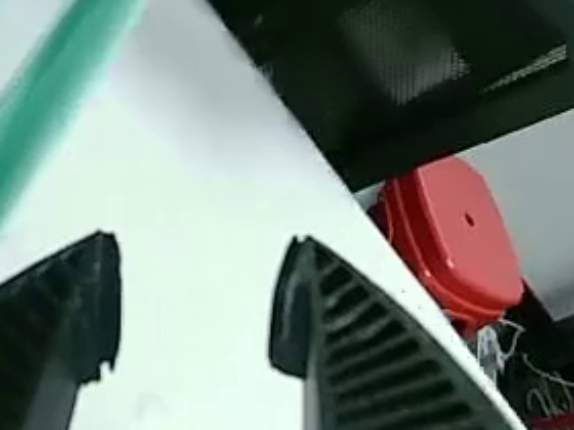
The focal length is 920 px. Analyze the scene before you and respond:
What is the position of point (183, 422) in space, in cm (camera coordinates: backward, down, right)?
(-38.2, 8.4, -4.2)

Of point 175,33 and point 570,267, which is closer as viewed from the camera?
point 175,33

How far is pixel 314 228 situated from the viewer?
51.8cm

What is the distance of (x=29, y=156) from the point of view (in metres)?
0.138

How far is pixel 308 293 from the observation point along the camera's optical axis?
0.125 metres

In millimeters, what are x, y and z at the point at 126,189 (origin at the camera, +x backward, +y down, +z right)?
(-414, -11, -73)

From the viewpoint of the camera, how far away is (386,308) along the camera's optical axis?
0.401 feet

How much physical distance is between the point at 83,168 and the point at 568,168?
163.9 centimetres

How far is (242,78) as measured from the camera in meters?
0.528

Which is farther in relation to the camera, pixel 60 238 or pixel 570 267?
pixel 570 267

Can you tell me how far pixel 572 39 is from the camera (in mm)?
527

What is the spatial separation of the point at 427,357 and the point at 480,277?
55.00 inches

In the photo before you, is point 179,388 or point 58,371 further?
point 179,388

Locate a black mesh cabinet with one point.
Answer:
(404, 27)

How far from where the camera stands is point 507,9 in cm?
54.5

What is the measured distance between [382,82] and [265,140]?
14.0cm

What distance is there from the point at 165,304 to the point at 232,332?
0.136 ft

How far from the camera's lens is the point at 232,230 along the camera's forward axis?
46.2 centimetres
